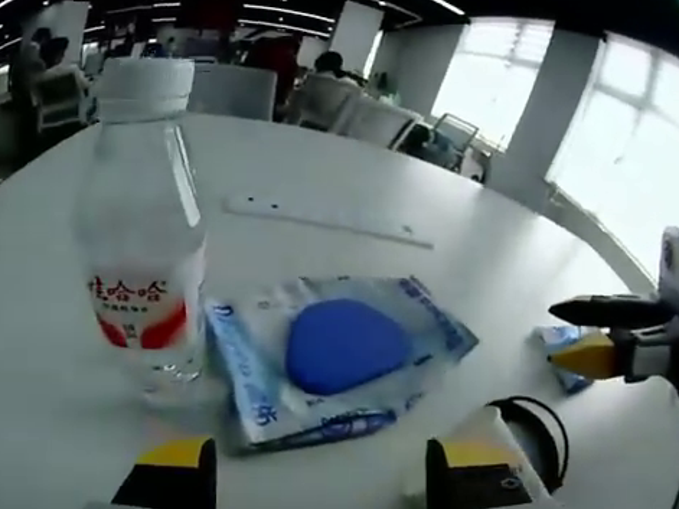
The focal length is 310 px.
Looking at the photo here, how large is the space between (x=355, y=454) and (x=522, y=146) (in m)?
3.313

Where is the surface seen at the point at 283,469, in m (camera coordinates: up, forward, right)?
(-0.127, 0.148, -0.034)

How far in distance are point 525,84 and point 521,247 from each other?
3.227 meters

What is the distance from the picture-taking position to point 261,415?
16.0cm

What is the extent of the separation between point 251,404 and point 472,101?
419.3cm

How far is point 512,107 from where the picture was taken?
2.737m

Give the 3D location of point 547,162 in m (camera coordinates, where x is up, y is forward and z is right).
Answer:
(0.953, 2.330, 1.950)

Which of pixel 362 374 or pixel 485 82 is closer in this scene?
pixel 362 374

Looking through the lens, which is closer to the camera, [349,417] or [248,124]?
[349,417]

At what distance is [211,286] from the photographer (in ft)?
0.835

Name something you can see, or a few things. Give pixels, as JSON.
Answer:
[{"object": "bottle", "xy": [146, 242]}]

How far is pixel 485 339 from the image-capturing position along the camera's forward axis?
281 millimetres

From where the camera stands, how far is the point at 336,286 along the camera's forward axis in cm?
26.1

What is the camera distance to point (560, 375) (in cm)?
26.3

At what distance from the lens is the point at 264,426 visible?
15.6 cm

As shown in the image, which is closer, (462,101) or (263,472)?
(263,472)

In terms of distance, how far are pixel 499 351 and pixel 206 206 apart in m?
0.376

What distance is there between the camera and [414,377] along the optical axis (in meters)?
0.213
